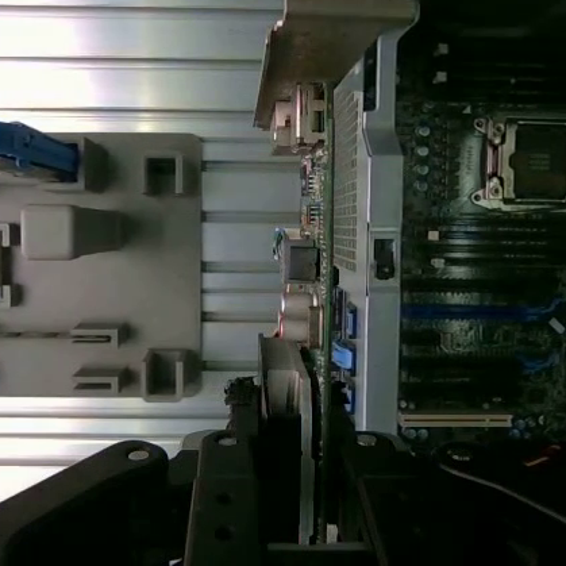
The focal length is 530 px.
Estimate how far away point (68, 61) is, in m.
0.42
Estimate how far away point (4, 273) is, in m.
0.41
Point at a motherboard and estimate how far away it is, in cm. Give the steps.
Pixel: (545, 316)
Opposite edges: (543, 41), (543, 436)
Span in the image = 436 - 41 = 395 px
Actual span ≈ 30.6 cm
Depth = focal length × actual span / span in the image = 530 × 30.6 / 395 = 41.1 cm
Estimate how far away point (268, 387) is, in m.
0.14
